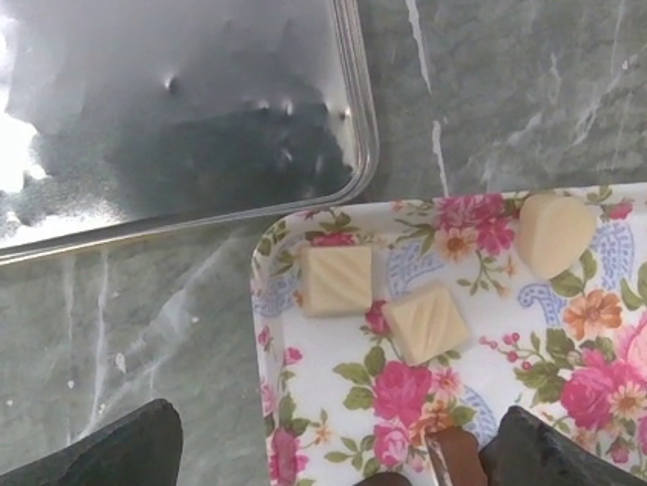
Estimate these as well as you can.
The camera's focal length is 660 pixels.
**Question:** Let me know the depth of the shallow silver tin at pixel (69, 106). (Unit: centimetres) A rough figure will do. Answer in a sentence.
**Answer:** The camera sees the shallow silver tin at pixel (69, 106) at a depth of 24 centimetres.

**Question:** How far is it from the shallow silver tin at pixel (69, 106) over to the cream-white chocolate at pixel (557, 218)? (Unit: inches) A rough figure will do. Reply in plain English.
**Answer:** Straight-line distance, the shallow silver tin at pixel (69, 106) to the cream-white chocolate at pixel (557, 218): 7 inches.

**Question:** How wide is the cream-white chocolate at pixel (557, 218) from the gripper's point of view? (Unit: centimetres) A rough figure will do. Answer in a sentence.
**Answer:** The cream-white chocolate at pixel (557, 218) has a width of 3 centimetres.

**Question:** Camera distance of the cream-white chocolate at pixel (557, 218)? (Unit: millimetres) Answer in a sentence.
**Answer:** The camera sees the cream-white chocolate at pixel (557, 218) at a depth of 243 millimetres.

